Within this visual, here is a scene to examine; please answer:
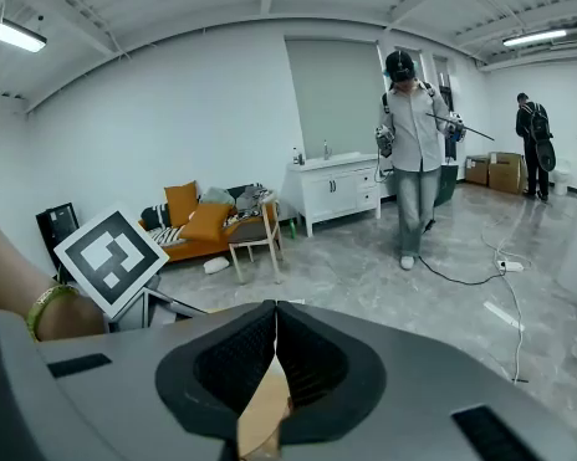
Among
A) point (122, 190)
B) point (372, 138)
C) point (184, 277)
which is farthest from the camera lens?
point (372, 138)

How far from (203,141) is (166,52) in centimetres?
127.7

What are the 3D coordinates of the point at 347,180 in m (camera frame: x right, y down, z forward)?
(0.656, -0.539, 1.973)

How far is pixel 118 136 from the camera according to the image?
1601 mm

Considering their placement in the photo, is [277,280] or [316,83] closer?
[277,280]

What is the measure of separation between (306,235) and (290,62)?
2175 mm

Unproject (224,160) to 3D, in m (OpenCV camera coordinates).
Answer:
(-0.759, -0.821, 2.039)

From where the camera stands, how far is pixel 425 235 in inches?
65.76

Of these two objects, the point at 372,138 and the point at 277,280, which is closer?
the point at 277,280

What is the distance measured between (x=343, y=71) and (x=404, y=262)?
2.493 m

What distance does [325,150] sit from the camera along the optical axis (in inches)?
84.97

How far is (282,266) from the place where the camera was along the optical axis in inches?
65.47

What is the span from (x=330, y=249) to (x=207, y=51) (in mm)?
2669

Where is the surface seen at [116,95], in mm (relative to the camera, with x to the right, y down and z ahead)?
(-2122, -1628, 1403)

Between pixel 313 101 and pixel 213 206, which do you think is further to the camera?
pixel 313 101

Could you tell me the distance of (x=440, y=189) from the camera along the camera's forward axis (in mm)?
2112

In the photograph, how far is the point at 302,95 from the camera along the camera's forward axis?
78.17 inches

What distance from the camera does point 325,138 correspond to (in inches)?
88.14

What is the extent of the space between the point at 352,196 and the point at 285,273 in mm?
1169

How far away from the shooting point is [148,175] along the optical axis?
187.5 cm

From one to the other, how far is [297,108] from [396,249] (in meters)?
1.911

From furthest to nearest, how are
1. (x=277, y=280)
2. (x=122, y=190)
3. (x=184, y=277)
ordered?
(x=122, y=190) > (x=184, y=277) > (x=277, y=280)

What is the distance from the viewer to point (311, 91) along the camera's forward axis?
1.991m
